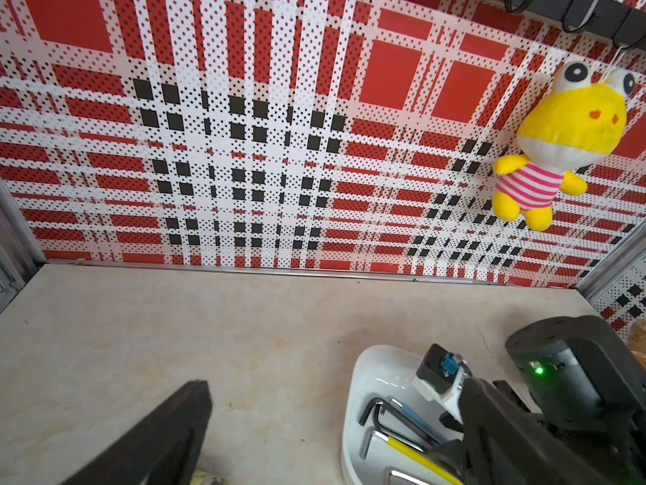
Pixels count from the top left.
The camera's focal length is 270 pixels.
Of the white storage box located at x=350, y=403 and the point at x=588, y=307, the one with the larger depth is the point at x=588, y=307.
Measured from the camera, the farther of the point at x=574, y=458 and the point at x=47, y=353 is the point at x=47, y=353.
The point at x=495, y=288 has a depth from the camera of 25 in.
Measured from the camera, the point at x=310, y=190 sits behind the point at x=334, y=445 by 5 in.
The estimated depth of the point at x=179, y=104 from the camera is 14 in.
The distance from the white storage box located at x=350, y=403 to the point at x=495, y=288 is 19 in.
